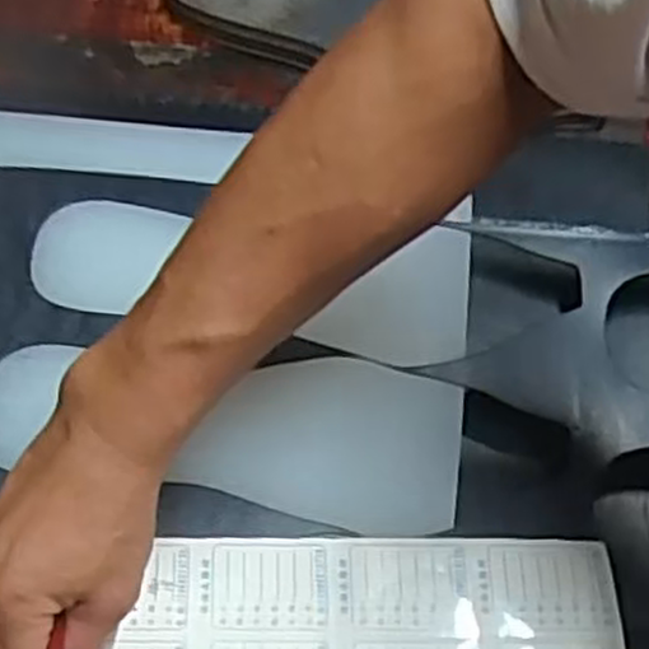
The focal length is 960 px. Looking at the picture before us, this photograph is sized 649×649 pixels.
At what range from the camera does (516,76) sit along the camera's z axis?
1.250 ft

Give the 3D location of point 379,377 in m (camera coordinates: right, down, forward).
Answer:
(0.031, 0.031, 0.553)

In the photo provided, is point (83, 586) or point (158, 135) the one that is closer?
point (83, 586)

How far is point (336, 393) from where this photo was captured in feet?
1.792

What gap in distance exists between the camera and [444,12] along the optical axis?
362 mm

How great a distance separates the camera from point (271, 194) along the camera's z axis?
387 mm

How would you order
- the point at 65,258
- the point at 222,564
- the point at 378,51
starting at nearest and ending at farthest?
1. the point at 378,51
2. the point at 222,564
3. the point at 65,258

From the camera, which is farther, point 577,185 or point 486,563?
point 577,185

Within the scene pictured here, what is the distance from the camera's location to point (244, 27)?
71.2 cm

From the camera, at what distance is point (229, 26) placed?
0.716 meters

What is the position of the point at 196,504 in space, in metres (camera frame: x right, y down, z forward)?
(-0.068, 0.095, 0.499)

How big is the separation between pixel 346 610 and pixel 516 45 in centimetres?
27.1

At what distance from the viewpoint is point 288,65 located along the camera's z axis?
716mm

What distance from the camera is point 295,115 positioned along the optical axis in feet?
1.269

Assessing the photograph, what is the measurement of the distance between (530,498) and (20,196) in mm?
364

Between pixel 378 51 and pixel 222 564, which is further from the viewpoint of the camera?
pixel 222 564

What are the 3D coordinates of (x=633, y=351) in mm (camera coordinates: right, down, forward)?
(188, 18, 609)

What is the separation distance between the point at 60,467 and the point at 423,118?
0.202 meters

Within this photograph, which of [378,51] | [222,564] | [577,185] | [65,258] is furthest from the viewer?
[577,185]

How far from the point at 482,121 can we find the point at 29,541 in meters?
0.247

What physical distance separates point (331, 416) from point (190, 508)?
97mm

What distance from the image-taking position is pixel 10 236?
0.603 metres

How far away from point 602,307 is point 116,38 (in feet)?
1.362
